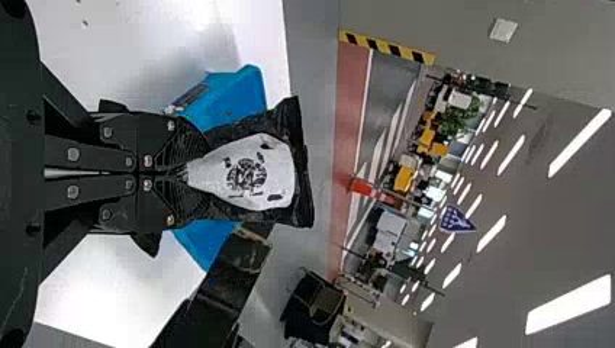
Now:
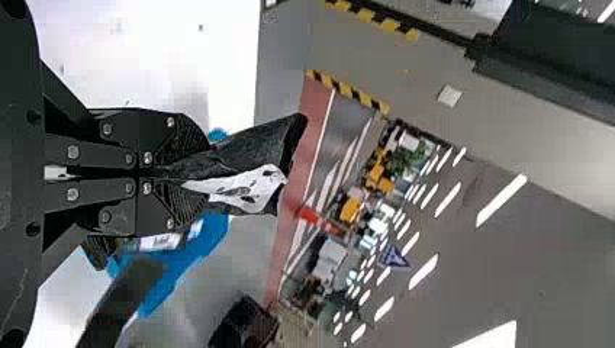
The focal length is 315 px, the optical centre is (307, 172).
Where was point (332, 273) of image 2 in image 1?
[393, 245]
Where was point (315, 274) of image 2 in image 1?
[376, 248]
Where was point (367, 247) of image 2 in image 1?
[426, 216]
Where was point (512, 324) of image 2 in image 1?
[604, 279]
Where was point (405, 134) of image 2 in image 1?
[454, 92]
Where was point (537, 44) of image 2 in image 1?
out of view
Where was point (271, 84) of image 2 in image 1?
[306, 55]
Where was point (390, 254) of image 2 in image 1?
[453, 218]
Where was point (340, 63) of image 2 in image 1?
[374, 19]
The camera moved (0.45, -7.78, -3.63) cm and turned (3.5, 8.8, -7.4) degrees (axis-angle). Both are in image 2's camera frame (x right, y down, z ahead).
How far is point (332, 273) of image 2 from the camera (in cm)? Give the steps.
Same point in image 1: (393, 245)
Lens distortion: small
With the camera's turn undone = (393, 245) rotated by (-3.5, -8.8, 7.4) degrees = (333, 271)
Disparity in y = 271 - 273 = -2 px, too small to triangulate
Estimated depth ≈ 792.6 cm
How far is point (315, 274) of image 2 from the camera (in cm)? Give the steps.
Same point in image 1: (376, 248)
Lens distortion: small
With the camera's turn undone = (376, 248) rotated by (-3.5, -8.8, 7.4) degrees = (316, 272)
Disparity in y = 272 - 274 = -2 px, too small to triangulate
Estimated depth ≈ 800.1 cm
